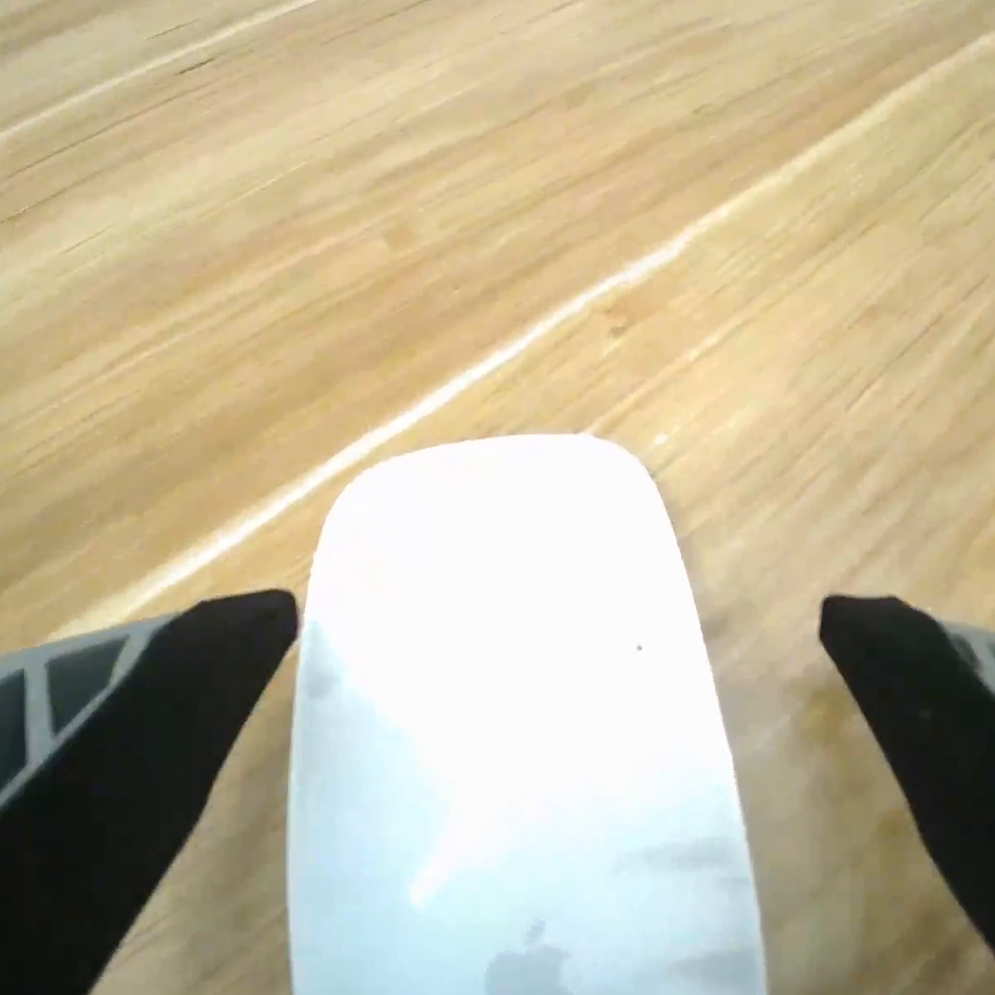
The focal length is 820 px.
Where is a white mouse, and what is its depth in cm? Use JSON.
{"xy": [524, 913], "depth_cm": 9.2}
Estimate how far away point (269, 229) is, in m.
0.21
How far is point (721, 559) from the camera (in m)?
0.14
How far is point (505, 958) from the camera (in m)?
0.09
